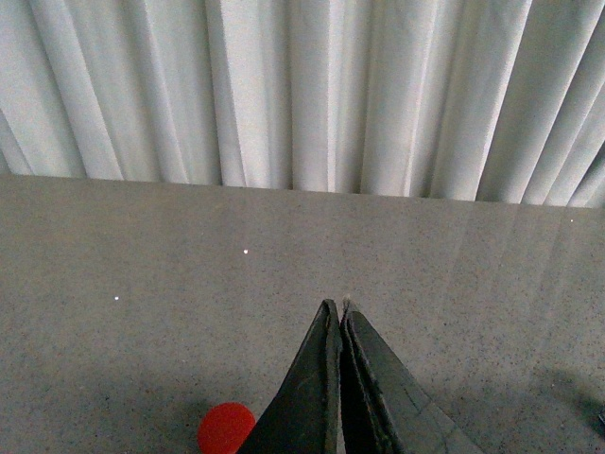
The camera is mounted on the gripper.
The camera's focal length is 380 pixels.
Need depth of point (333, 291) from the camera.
roughly 472 millimeters
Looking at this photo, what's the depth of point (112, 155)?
roughly 700 millimeters
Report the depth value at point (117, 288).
roughly 472 millimeters
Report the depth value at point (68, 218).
roughly 615 millimeters
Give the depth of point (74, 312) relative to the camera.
roughly 435 millimeters
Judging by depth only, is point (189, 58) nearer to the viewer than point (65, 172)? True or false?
true
